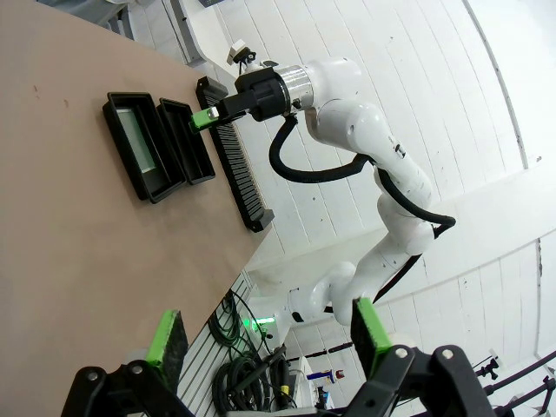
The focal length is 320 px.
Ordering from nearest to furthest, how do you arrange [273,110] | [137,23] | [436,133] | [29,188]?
[29,188]
[273,110]
[436,133]
[137,23]

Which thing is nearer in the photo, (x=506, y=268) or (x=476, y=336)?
(x=506, y=268)

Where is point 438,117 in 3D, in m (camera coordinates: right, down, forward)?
(1.077, -0.631, 1.846)

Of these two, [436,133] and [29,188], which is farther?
[436,133]

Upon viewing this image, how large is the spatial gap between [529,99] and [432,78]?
0.798m

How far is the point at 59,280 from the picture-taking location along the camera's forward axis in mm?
273

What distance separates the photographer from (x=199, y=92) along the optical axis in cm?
83.5

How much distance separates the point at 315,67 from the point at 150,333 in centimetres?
51.3

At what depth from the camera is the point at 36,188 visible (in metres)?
0.273

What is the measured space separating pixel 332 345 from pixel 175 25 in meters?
2.674

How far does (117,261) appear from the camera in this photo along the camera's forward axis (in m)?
0.373

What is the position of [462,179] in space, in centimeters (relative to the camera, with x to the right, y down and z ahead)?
(127.8, -22.6, 190.0)

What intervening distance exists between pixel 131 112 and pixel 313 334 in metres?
2.047

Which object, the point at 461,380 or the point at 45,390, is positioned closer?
the point at 461,380

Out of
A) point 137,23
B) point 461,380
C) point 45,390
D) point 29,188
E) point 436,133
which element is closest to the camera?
point 461,380

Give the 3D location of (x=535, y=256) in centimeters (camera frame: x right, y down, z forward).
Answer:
(200.8, 34.5, 183.2)

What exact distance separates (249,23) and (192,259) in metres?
1.956

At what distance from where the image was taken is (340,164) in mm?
2024

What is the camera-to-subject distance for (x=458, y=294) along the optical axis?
203.8 centimetres

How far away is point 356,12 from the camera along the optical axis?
5.864 ft

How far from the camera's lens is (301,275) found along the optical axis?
7.014 feet

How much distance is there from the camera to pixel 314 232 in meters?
2.110

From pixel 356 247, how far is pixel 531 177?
55.76 inches
